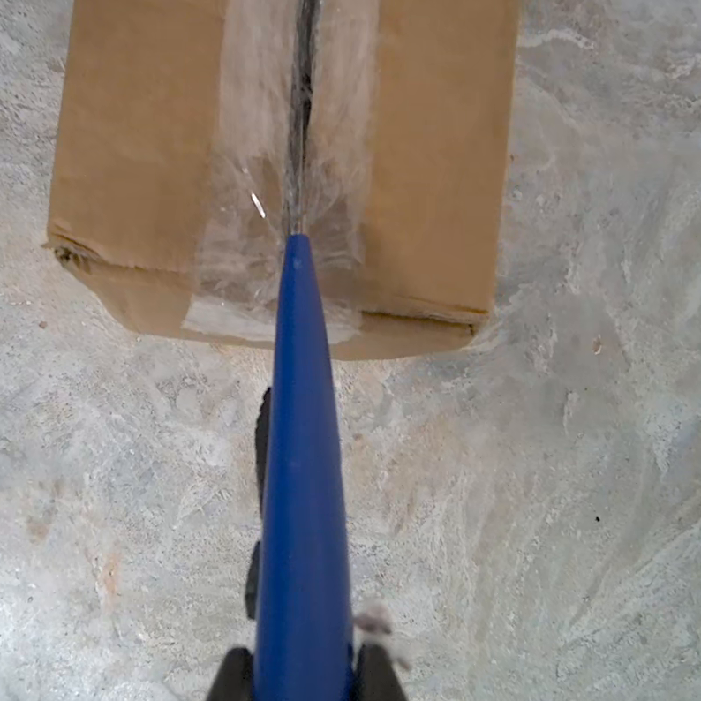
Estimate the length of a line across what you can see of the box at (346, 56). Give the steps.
Real size ≈ 12.9 cm
Edge pixels: (71, 29), (513, 73)
Size in pixels = √((513 − 71)² + (73 − 29)²) = 444 px
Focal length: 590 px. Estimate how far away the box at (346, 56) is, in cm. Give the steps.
Depth = focal length × real size / size in pixels = 590 × 12.9 / 444 = 17.1 cm
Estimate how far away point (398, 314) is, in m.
0.17
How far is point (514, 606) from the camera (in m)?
0.36
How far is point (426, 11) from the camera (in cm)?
17.7
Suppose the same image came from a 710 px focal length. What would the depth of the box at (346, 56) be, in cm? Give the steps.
Depth = focal length × real size / size in pixels = 710 × 12.9 / 444 = 20.6 cm
